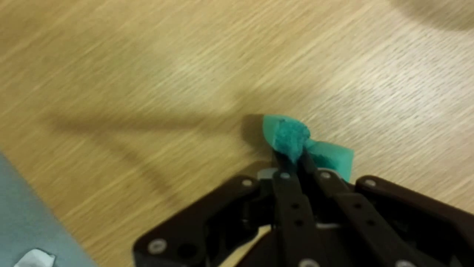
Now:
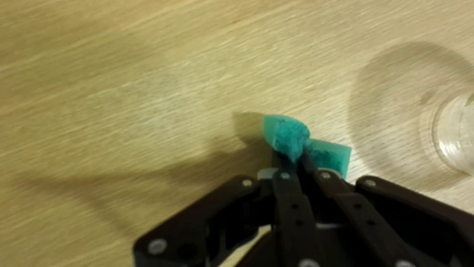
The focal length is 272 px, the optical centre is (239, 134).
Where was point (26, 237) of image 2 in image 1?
[82, 160]
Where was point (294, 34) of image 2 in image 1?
out of view
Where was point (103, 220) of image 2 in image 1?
[146, 131]
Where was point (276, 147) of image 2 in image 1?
on the gripper
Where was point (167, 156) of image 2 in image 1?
[190, 53]
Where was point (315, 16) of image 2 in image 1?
out of view
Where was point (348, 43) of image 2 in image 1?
out of view
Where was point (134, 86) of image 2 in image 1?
out of view
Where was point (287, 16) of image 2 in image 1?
out of view
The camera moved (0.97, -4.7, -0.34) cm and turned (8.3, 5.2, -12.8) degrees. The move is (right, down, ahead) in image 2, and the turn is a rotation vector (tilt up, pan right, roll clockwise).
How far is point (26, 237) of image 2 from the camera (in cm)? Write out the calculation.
Match in image 1: (82, 160)
Lens distortion: small
Without the rotation = (82, 160) rotated by (-8.3, -5.2, 12.8) degrees = (38, 162)
Parallax in y = 162 - 237 = -75 px
Pixels from centre = 162 - 134 = 28 px
Depth = (focal length * move down - pixels from centre * move ahead) / parallax = (272 * (-4.7) - 28 * (-0.34)) / (-75) = (-1278.4 - (-9.52)) / (-75) = -1268.88 / (-75) = 16.9 cm
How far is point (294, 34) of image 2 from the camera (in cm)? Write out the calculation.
Match in image 1: out of view, so can't triangulate
Estimated depth ≈ 17.9 cm
